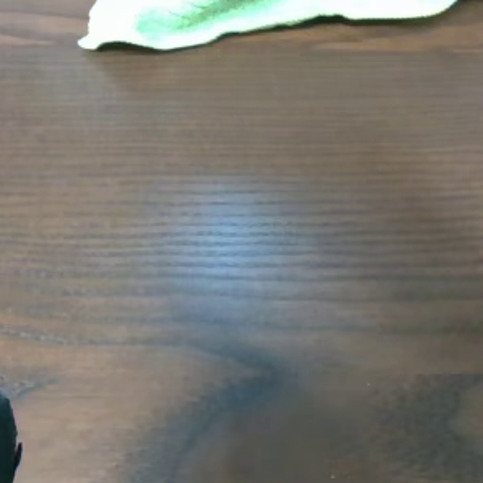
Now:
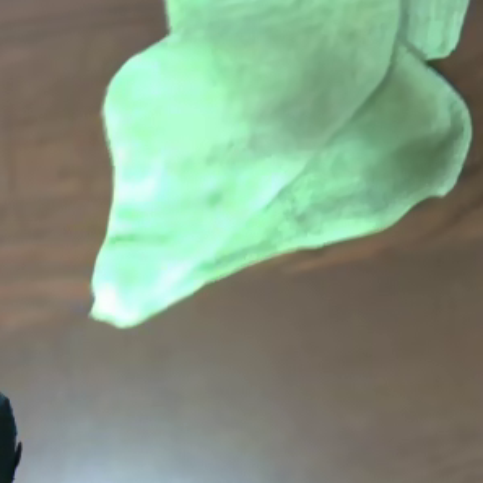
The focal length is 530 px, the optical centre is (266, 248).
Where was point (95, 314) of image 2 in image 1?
[82, 44]
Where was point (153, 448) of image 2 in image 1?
[109, 182]
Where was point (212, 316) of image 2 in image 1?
[221, 71]
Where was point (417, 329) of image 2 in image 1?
[469, 119]
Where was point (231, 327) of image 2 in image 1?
[243, 83]
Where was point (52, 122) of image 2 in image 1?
out of view
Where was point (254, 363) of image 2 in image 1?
[263, 119]
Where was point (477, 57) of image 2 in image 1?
out of view
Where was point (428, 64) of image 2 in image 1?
out of view
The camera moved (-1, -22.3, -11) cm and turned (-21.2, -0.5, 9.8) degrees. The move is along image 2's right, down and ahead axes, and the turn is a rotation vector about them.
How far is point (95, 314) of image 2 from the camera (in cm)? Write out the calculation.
In image 1: (82, 44)
Lens distortion: small
Corrected for the turn = (82, 44) rotated by (21.2, 0.5, -9.8) degrees = (-16, -183)
Disparity in y = -183 - 314 = -497 px
Pixels from centre = -183 - 248 = -431 px
Depth = (focal length * move down - pixels from centre * move ahead) / disparity = (530 * (-22.3) - (-431) * (-11)) / (-497) = (-11819 - 4741) / (-497) = -16560 / (-497) = 33.3 cm
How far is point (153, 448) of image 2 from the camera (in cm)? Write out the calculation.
In image 1: (109, 182)
Lens distortion: small
Corrected for the turn = (109, 182) rotated by (21.2, 0.5, -9.8) degrees = (68, -3)
Disparity in y = -3 - 448 = -451 px
Pixels from centre = -3 - 248 = -251 px
Depth = (focal length * move down - pixels from centre * move ahead) / disparity = (530 * (-22.3) - (-251) * (-11)) / (-451) = (-11819 - 2761) / (-451) = -14580 / (-451) = 32.3 cm
